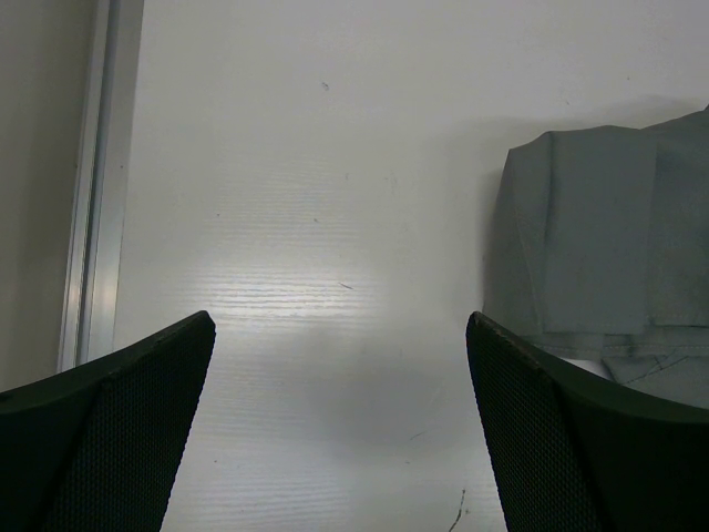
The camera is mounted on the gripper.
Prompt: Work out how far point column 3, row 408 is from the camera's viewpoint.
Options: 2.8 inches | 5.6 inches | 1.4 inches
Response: 2.8 inches

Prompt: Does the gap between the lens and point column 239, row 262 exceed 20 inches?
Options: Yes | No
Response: No

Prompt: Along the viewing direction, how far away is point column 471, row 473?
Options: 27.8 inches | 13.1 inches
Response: 13.1 inches

